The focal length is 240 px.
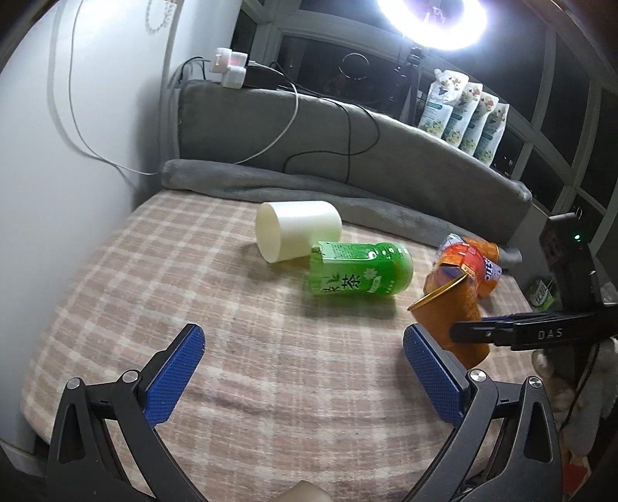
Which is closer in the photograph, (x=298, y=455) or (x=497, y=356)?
(x=298, y=455)

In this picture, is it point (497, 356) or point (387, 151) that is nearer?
point (497, 356)

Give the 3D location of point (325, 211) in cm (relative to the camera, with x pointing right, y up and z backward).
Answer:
(2.5, 5.5, -28.6)

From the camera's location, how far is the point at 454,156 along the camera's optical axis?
354 millimetres

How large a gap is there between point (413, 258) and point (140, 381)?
1.296 ft

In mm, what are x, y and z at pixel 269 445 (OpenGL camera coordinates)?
(-26, -139, -133)

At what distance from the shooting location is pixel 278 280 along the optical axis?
268 mm

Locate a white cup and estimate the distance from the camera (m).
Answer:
[297,236], 0.259 m

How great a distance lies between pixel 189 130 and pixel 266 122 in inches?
5.97

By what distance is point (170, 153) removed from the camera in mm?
385

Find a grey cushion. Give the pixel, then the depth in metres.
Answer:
(412, 173), 0.387 metres

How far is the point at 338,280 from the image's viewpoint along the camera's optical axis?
23.8 centimetres

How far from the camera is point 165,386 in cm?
6.5

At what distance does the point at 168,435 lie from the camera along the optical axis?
4.56 inches

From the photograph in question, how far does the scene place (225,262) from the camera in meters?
0.270

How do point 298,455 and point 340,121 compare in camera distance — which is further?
point 340,121

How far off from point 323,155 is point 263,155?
10.6cm

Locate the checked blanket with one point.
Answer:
[193,294]

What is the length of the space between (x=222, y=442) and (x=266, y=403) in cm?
4.9

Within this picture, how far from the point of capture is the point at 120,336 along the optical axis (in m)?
0.161

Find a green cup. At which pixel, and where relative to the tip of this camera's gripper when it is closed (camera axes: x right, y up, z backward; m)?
(359, 274), offset (0.057, 0.016, -0.112)
